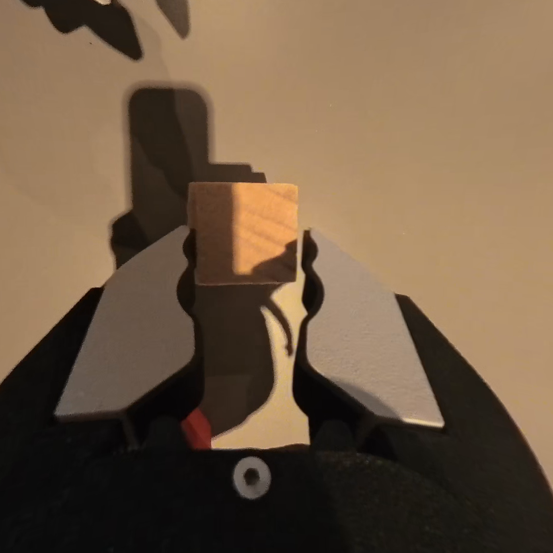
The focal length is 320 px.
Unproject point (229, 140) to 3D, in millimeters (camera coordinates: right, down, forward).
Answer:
(-31, -88, 199)

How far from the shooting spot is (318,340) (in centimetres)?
7.8

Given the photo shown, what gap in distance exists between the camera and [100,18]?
171mm

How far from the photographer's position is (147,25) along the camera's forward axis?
17.8 cm

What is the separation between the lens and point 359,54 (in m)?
0.208

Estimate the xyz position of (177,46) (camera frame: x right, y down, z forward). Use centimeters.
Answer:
(-6.1, -14.2, 18.3)

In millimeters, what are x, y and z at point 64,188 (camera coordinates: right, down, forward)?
(-129, -54, 182)

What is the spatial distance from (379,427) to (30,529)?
0.056m

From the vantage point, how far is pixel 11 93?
6.60 inches

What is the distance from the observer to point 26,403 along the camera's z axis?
6.0cm

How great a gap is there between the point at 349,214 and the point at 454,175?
8.2 centimetres

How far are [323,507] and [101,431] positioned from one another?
0.128 ft

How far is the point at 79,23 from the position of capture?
170mm

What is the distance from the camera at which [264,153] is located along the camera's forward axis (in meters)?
0.205

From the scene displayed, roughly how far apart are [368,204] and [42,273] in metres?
0.214

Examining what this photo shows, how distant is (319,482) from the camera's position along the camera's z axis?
51 mm

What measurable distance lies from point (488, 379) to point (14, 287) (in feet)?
1.096
